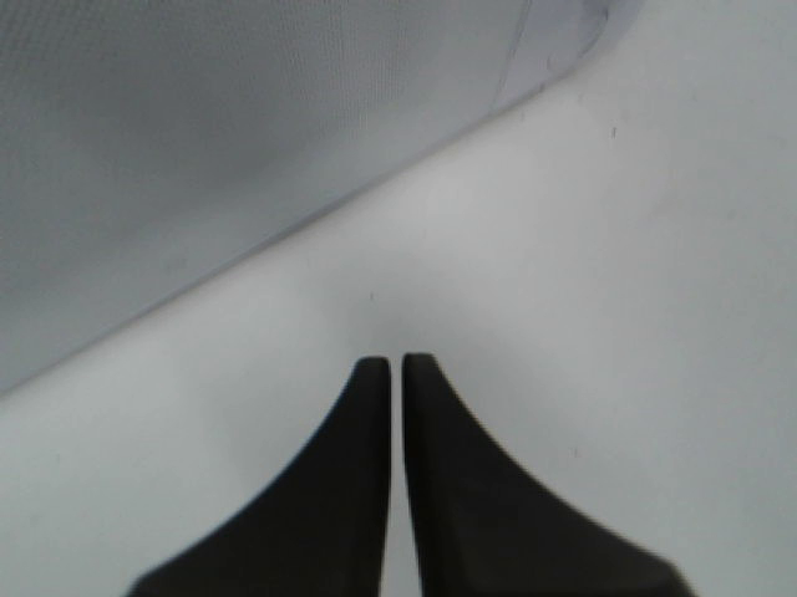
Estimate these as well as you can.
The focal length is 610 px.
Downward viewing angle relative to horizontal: 75°
